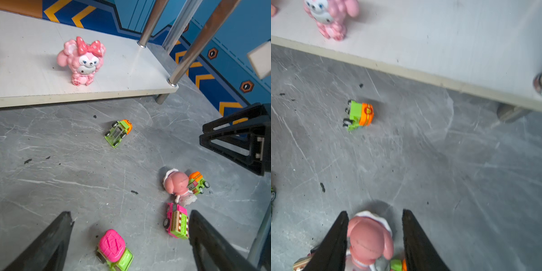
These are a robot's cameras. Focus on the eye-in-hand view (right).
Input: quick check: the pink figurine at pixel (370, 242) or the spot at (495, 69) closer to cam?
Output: the pink figurine at pixel (370, 242)
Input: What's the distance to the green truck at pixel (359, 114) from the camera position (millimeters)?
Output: around 188mm
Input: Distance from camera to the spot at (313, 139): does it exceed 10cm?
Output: yes
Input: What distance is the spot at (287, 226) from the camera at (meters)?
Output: around 0.180m
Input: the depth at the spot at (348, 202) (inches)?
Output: around 7.7in
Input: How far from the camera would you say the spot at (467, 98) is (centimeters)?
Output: around 25.5cm
